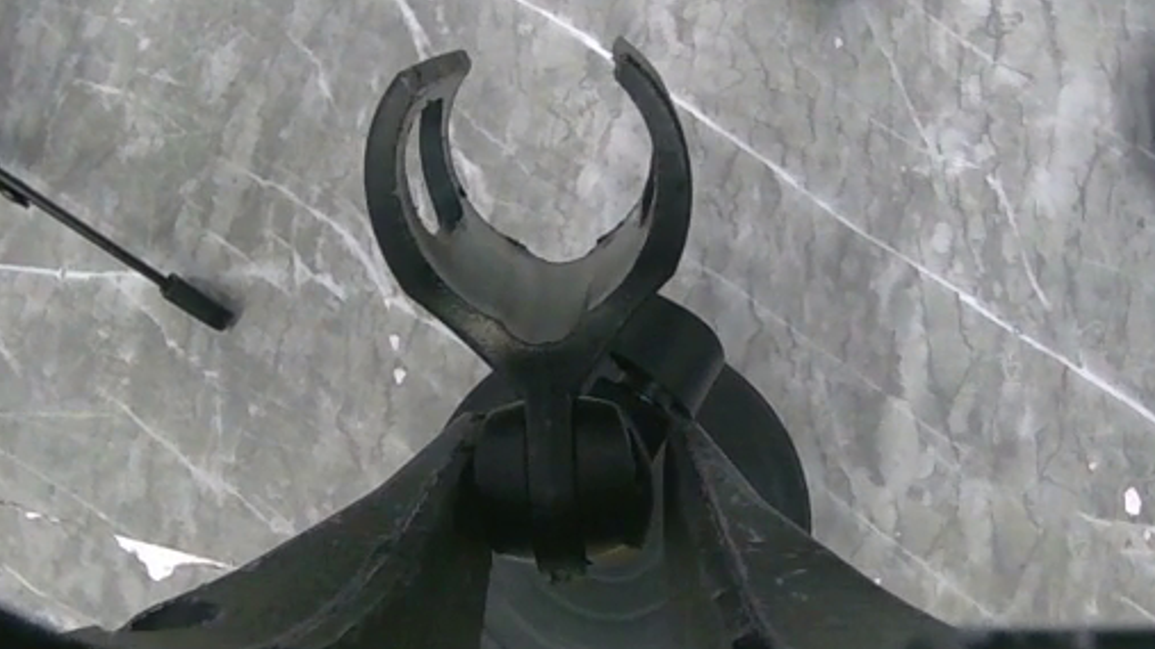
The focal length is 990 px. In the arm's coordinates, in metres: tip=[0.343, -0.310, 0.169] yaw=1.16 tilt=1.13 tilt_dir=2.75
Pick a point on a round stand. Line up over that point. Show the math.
Round stand: at (579, 647)
Spot straight below the gripper: (581, 440)
Offset right in the image ≈ -0.012 m
Offset up in the image ≈ -0.041 m
Image right, in the arm's axes = (cos(yaw), sin(yaw)) = (cos(1.16), sin(1.16)) = (0.399, 0.917)
Image up, in the arm's axes = (-sin(yaw), cos(yaw)) = (-0.917, 0.399)
Move = offset right · image right + offset up · image up = -0.012 · (0.399, 0.917) + (-0.041) · (-0.917, 0.399) = (0.033, -0.027) m
Goal = tip + move = (0.343, -0.310) + (0.033, -0.027) = (0.376, -0.337) m
Length of the move = √(0.033² + (-0.027)²) = 0.043 m
Lined up to begin with (within 0.02 m)? 0.043 ≥ 0.02, so no
